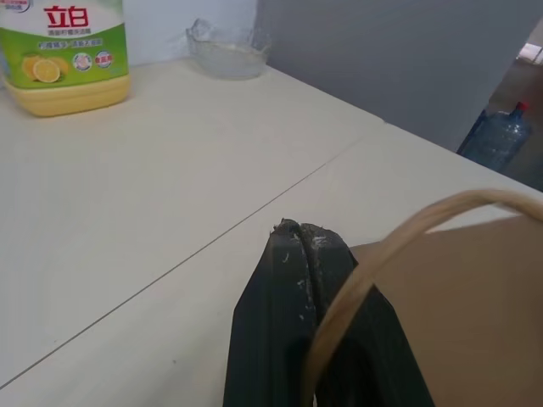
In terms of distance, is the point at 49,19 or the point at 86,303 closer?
the point at 86,303

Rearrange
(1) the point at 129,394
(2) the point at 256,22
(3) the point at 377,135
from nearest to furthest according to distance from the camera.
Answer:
1. (1) the point at 129,394
2. (3) the point at 377,135
3. (2) the point at 256,22

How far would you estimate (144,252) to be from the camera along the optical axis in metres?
0.29

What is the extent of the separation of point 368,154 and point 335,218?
0.556 ft

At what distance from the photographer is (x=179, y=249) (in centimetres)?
29.7

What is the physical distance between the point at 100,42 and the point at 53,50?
55 mm

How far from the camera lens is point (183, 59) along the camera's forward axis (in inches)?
25.70

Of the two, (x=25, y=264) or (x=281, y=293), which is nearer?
(x=281, y=293)

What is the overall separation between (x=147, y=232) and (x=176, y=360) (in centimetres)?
12.4

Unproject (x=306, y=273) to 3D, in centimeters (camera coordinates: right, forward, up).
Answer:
(0.7, 6.8, -1.4)

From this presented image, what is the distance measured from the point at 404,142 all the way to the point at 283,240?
52.3 cm

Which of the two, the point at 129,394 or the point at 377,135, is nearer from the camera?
the point at 129,394

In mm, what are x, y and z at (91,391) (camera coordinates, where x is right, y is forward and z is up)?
(-111, 203, -115)

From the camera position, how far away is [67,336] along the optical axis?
0.22 meters

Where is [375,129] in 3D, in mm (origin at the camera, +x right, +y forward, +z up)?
(174, 564, 128)

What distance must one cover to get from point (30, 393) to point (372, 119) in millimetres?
575

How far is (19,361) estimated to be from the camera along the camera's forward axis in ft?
0.68

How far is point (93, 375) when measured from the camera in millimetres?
210

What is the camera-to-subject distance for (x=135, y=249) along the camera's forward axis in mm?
289

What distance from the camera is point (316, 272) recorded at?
0.07 m

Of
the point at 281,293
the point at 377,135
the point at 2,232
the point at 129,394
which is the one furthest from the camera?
the point at 377,135

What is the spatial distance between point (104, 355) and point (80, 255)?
0.09 metres

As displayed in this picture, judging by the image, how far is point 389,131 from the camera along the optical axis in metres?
0.57
